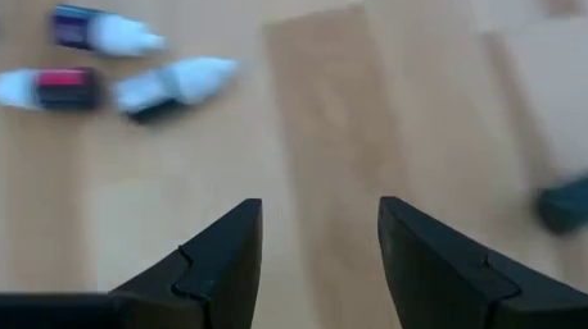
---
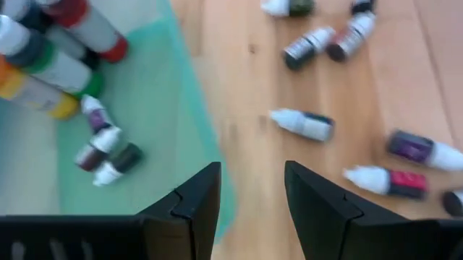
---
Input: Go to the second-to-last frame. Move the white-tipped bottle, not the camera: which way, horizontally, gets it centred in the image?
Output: right
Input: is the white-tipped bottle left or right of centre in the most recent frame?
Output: right
